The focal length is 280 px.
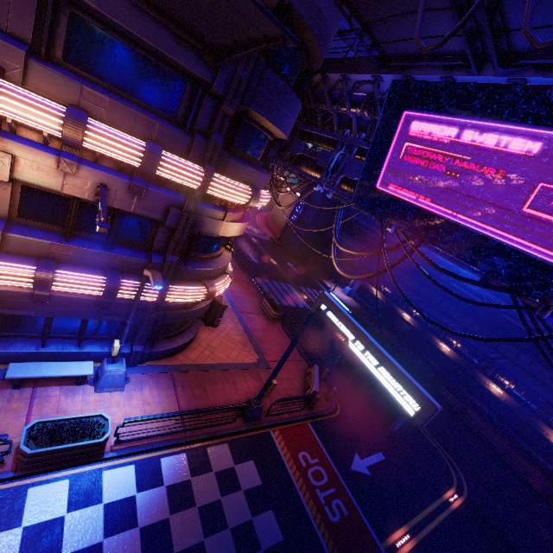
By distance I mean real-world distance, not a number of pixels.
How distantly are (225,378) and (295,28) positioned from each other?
49.4ft

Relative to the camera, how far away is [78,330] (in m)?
11.5

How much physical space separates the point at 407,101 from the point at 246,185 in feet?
20.2

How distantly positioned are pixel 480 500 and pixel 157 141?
2428 cm

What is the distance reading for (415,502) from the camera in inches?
540

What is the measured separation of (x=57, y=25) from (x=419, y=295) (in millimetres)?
33373

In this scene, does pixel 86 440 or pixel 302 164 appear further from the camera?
pixel 302 164

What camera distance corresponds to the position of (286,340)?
2067 cm

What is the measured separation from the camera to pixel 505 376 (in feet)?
80.2

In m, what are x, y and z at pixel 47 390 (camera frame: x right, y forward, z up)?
(-8.37, 10.12, -4.16)

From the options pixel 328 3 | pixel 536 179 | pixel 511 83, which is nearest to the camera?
pixel 536 179

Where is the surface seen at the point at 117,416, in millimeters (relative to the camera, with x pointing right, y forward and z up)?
(-6022, 10445, -5304)

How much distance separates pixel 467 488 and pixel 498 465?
6.08 meters

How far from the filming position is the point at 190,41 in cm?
747

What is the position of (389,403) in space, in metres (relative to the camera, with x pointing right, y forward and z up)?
(3.32, 8.13, -3.72)

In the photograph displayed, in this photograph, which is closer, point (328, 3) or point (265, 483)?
point (328, 3)

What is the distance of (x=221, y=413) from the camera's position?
41.7ft

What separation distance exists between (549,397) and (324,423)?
16.9 metres

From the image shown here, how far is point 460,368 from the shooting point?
2745cm

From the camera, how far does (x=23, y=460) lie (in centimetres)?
783

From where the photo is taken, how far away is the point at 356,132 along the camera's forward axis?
1368 cm

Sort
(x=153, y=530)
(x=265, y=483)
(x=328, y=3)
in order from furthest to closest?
(x=265, y=483)
(x=328, y=3)
(x=153, y=530)
